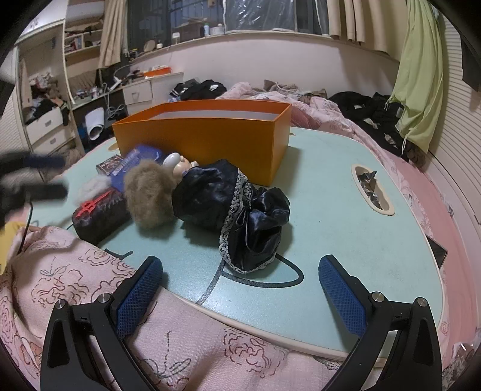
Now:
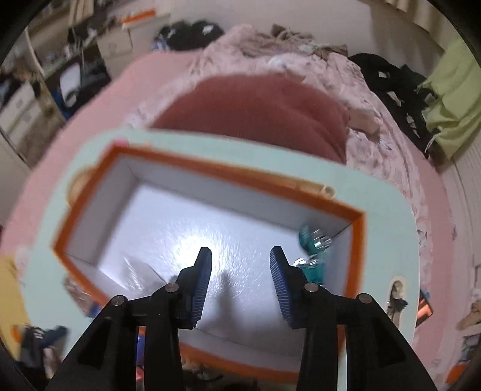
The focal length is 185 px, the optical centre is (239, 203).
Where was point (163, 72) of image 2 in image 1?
hidden
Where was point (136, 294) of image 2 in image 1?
hidden
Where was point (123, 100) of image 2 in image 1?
hidden
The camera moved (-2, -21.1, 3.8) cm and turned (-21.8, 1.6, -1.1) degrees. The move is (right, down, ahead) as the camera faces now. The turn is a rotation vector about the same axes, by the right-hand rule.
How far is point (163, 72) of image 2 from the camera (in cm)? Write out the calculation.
Same point in image 1: hidden, so can't triangulate
Depth ≈ 67.1 cm
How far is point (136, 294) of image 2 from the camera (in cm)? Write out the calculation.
Same point in image 1: hidden, so can't triangulate
Depth ≈ 15.3 cm
